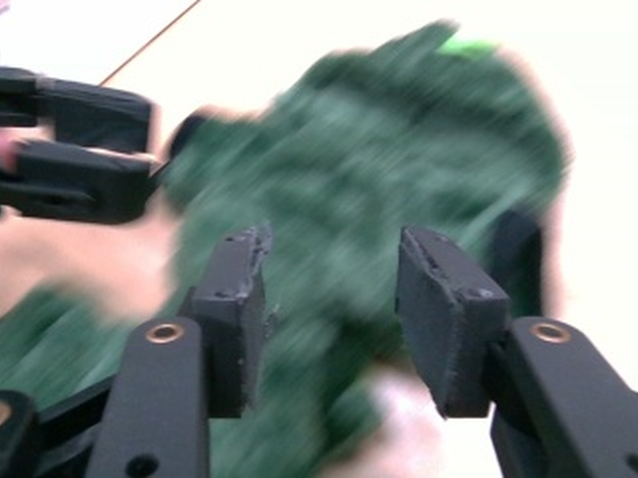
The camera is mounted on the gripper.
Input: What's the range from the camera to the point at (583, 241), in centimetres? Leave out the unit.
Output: 16.2
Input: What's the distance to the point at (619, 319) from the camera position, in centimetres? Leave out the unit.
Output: 14.4
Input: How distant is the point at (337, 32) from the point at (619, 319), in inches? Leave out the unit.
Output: 8.9
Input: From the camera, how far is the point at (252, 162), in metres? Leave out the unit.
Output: 0.181
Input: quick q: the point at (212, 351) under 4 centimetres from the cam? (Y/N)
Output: N
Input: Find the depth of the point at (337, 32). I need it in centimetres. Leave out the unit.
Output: 27.9
